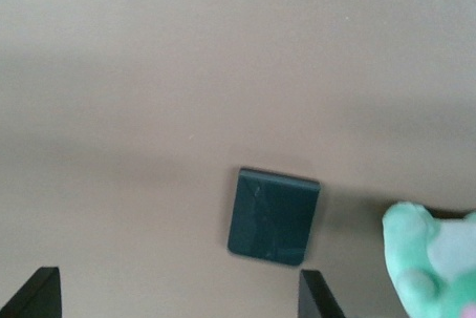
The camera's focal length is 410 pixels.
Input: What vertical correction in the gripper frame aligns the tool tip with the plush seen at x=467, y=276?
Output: 3.3 cm down
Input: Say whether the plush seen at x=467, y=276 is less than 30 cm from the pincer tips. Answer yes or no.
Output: yes
